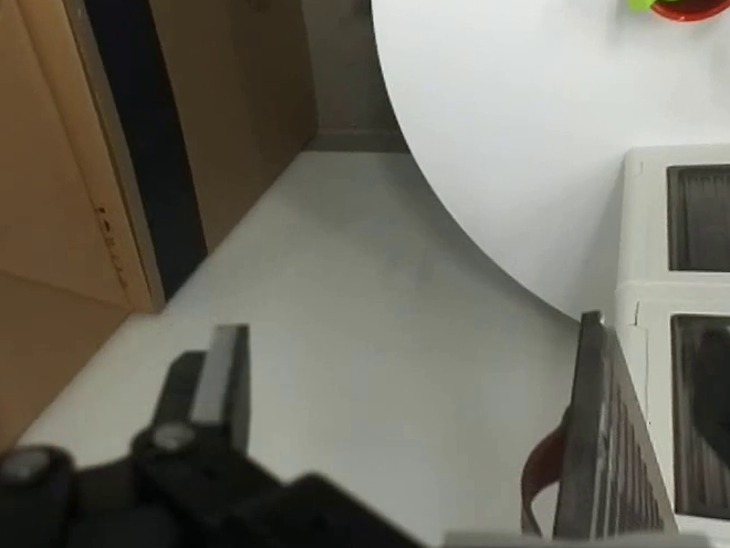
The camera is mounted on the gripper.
Question: how far away is point (543, 380) from the camera in this shot
Answer in centimetres. No need to be exact.
Answer: 106 centimeters

Question: is point (105, 335) nearer to camera compared to point (414, 419)
True or false?
Answer: false

Question: How far does point (266, 8) sit from point (701, 58) in centimetres? No need to be exact.
Answer: 100 centimeters

Question: Determine the distance from point (414, 419) to point (24, 370). Answer in centimetres. No need to be exact.
Answer: 53 centimeters

